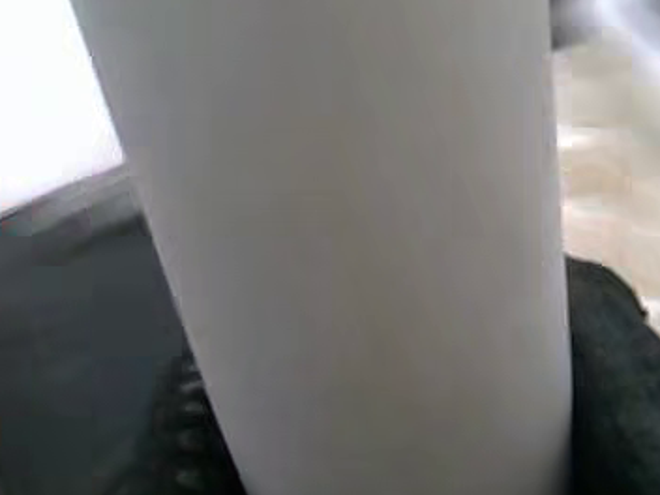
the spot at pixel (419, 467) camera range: 2.3 in
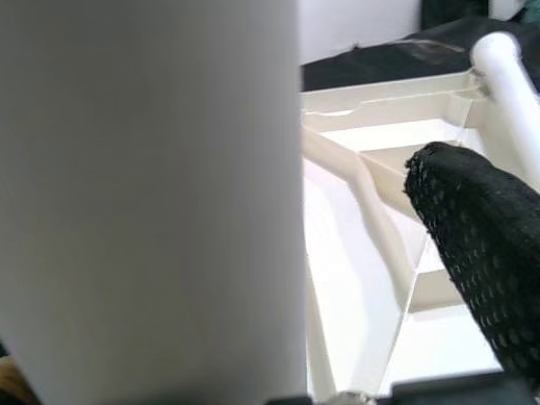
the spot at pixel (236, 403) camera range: 2.7 in
